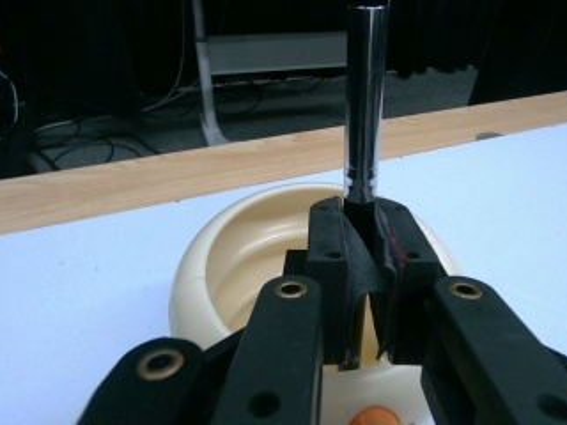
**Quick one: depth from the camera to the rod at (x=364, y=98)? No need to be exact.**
9 centimeters

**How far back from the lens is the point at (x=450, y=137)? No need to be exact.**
41 centimeters

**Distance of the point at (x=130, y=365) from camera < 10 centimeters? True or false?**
True

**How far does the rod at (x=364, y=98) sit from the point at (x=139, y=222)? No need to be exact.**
23 centimeters

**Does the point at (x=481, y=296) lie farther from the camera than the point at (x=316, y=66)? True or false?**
False

